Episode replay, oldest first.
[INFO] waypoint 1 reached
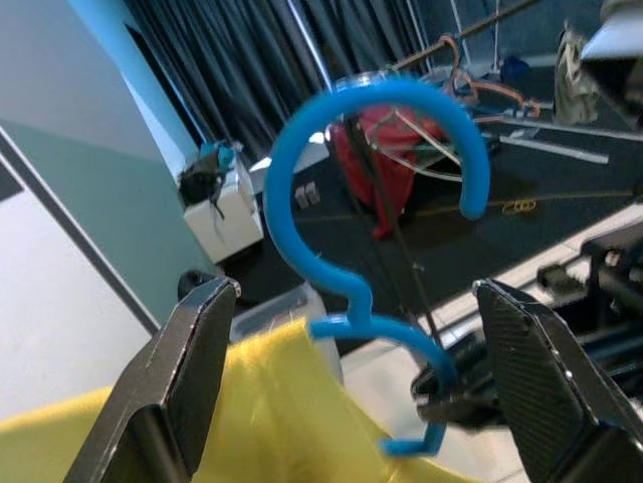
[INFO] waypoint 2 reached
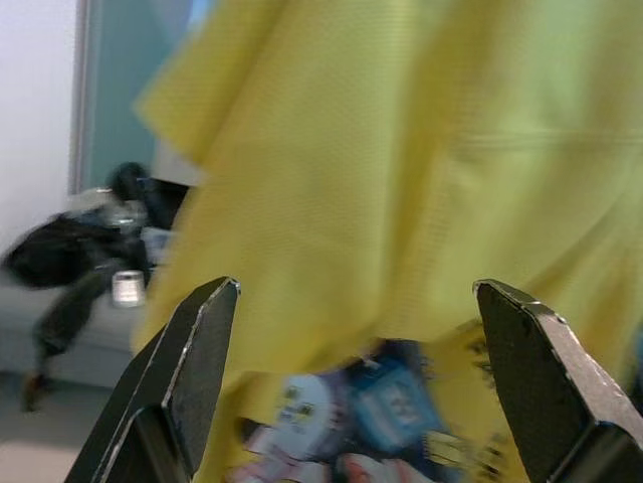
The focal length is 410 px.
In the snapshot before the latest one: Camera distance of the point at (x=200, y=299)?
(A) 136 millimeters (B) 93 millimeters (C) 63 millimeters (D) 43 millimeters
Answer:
(B)
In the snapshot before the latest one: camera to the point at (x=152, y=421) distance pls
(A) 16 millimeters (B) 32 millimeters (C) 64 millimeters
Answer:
(C)
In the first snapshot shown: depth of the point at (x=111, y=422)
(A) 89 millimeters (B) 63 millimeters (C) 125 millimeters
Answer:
(B)
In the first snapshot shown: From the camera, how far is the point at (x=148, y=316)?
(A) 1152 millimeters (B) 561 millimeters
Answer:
(A)
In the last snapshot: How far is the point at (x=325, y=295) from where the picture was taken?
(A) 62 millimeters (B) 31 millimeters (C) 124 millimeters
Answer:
(C)
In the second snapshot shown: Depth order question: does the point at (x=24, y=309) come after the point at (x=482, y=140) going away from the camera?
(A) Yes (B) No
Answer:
(A)
